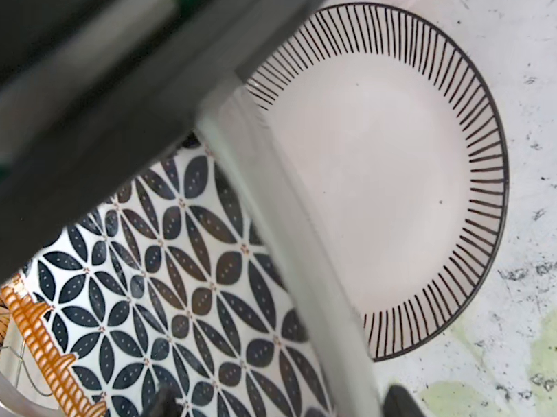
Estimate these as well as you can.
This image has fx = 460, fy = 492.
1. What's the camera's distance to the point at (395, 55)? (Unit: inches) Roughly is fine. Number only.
11
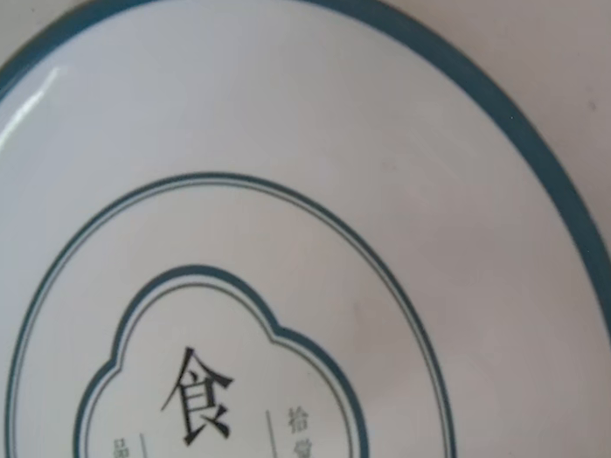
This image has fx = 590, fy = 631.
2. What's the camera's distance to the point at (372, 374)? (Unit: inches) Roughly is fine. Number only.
5
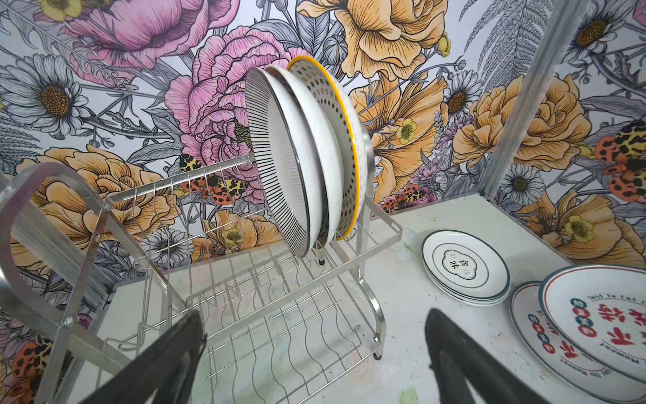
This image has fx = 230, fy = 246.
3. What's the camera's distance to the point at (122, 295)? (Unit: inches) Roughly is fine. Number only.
23
